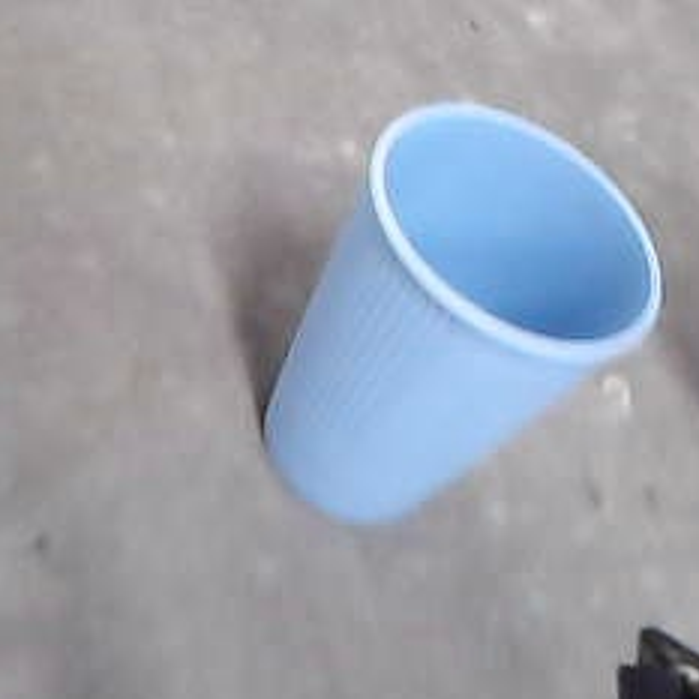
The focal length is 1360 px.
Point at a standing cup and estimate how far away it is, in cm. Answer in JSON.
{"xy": [469, 316], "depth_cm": 31.6}
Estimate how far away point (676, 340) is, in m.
0.521
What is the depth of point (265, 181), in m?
0.484
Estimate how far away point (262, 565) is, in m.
0.387
